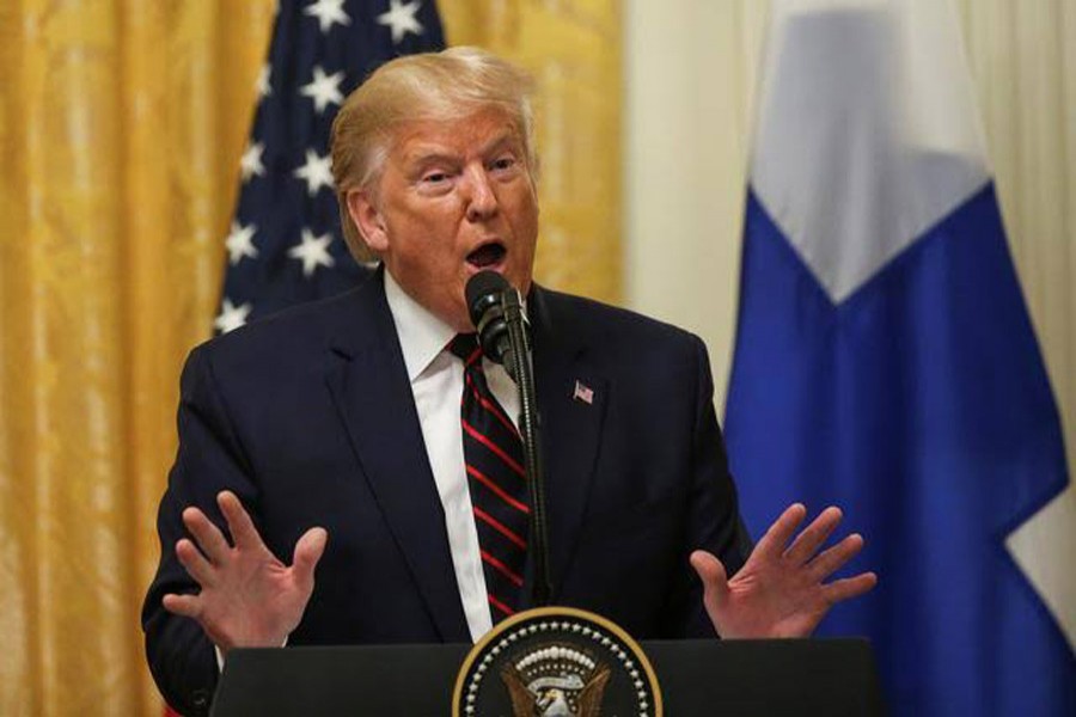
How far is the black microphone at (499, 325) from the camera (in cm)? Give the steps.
Opposite edges: (485, 270), (514, 380)
Actual size across the view: about 15.0 cm
Size in the image = sqrt((514 - 485)^2 + (380 - 270)^2) = 114 px
Focal length: about 3740 px
Distance = focal length * actual size / size in the image = 3740 * 15.0 / 114 = 492.1 cm
